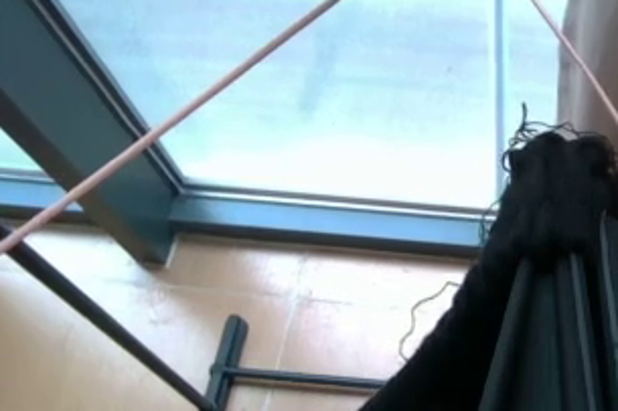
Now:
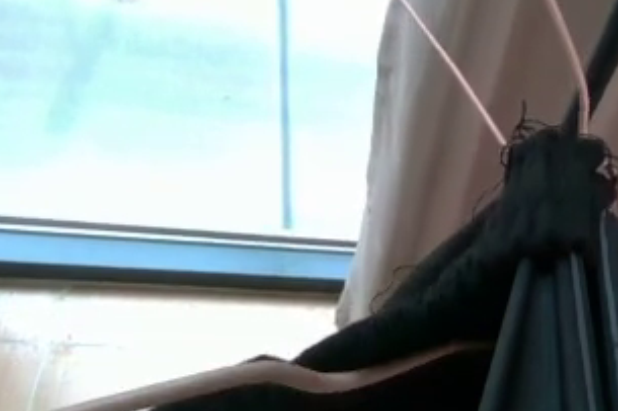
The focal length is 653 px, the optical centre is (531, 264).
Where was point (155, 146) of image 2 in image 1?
[377, 128]
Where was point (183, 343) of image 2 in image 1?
[398, 303]
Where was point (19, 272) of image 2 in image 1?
[276, 236]
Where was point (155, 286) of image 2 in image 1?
[377, 251]
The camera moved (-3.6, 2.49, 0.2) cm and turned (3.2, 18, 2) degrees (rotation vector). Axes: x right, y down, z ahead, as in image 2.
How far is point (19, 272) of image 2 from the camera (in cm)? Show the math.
Same point in image 1: (276, 236)
Lens distortion: too large to triangulate
Depth by eye: about 123.0 cm
